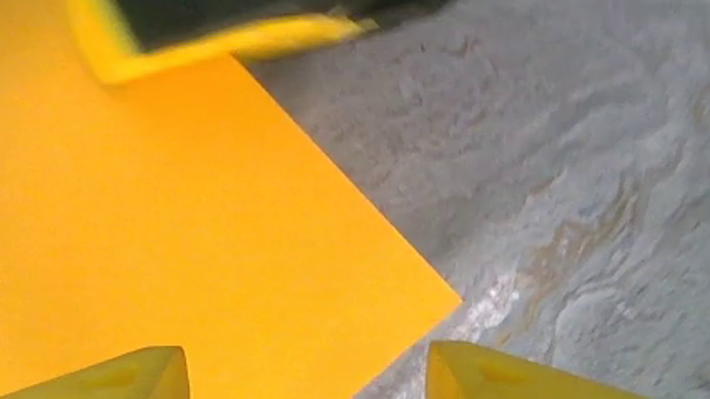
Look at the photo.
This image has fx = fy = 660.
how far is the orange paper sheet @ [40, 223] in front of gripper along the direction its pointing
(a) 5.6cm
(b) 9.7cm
a
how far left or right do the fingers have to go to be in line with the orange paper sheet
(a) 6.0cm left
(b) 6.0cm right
a
